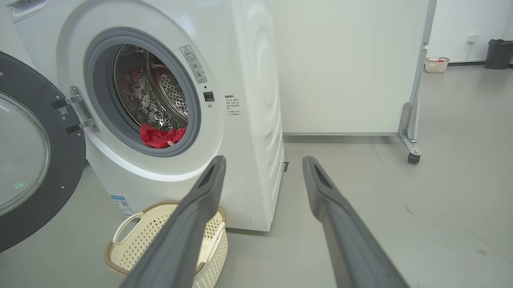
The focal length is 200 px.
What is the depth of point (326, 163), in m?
0.920
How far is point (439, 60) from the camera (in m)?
1.968
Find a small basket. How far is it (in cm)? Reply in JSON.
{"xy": [125, 250], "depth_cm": 52.0}
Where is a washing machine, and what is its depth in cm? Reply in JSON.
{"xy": [184, 79], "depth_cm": 42.9}
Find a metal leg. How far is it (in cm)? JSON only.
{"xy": [414, 157], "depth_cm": 80.7}
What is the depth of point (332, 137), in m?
1.129
